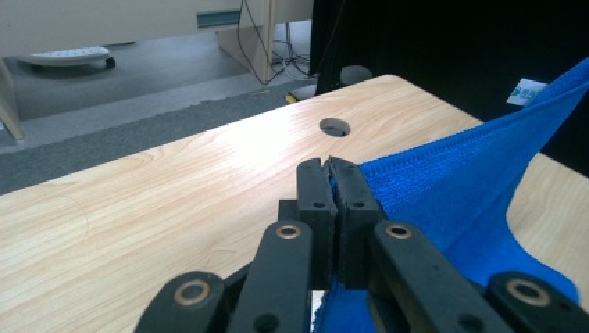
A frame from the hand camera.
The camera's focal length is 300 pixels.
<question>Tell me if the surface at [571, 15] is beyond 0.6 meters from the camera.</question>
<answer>Yes</answer>
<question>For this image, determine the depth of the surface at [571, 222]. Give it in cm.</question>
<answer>Approximately 37 centimeters</answer>
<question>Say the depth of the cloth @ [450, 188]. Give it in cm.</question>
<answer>Approximately 17 centimeters</answer>
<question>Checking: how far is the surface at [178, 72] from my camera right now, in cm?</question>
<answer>Approximately 169 centimeters</answer>
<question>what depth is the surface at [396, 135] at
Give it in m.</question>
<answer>Approximately 0.47 meters</answer>
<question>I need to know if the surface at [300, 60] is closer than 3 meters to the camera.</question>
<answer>Yes</answer>
